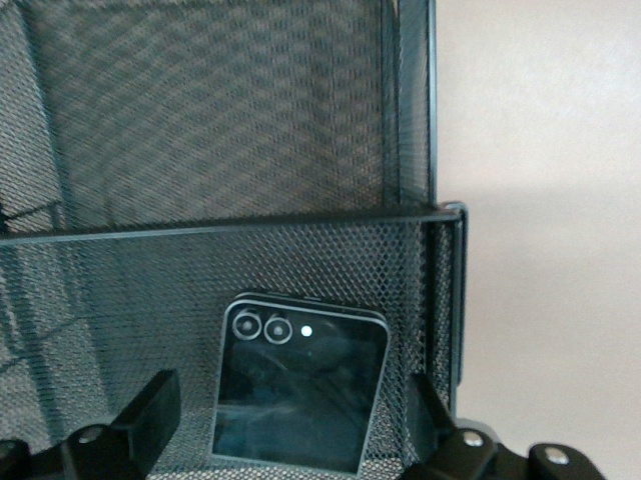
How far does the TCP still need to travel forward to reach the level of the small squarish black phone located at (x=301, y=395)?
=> 1.9 cm
